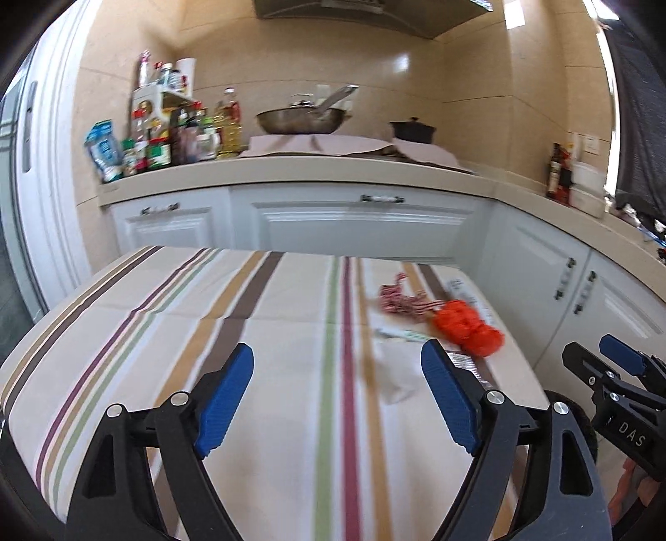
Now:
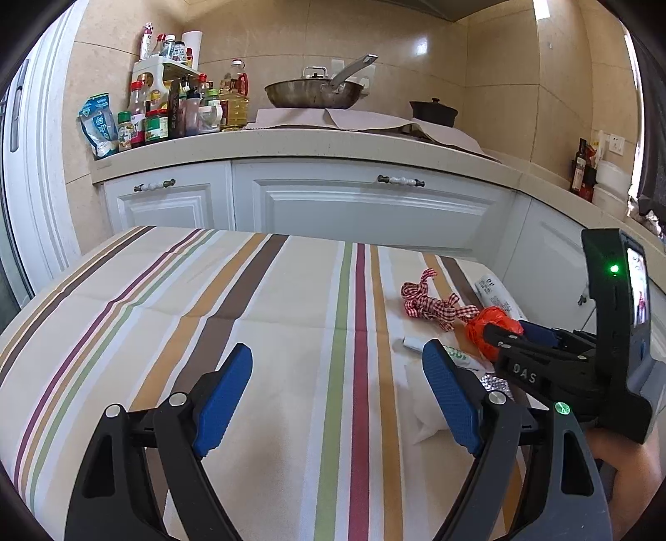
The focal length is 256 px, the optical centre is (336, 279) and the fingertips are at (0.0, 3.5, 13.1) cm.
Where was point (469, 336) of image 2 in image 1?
[438, 325]
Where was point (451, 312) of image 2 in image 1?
[420, 306]
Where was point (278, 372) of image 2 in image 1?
[276, 369]
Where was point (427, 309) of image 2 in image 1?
[400, 305]
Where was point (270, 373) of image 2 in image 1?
[269, 370]
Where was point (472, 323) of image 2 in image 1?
[439, 314]
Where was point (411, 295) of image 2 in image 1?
[387, 294]
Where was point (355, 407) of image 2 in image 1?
[344, 392]
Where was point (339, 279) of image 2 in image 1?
[329, 286]
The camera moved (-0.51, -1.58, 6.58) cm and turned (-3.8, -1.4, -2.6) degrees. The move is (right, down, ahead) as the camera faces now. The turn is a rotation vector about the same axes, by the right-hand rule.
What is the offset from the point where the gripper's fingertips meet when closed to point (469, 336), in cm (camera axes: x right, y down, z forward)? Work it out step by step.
Match in image 1: (438, 325)
Lens distortion: too large to triangulate
Depth ≈ 24.3 cm
Right of the camera ≈ 14.3 cm
Down from the camera ≈ 6.2 cm
Offset = (right, down, depth) - fingertips = (14.3, 6.2, 24.3) - (0.0, 3.5, 13.1) = (14.3, 2.7, 11.2) cm
Would closing now pinch that exact spot? no
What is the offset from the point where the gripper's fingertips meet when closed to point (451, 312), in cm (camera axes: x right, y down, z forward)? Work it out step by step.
Match in image 1: (420, 306)
Lens distortion: too large to triangulate
Depth ≈ 23.4 cm
Right of the camera ≈ 11.4 cm
Down from the camera ≈ 3.3 cm
Offset = (right, down, depth) - fingertips = (11.4, 3.3, 23.4) - (0.0, 3.5, 13.1) = (11.4, -0.2, 10.3) cm
Would closing now pinch that exact spot? no
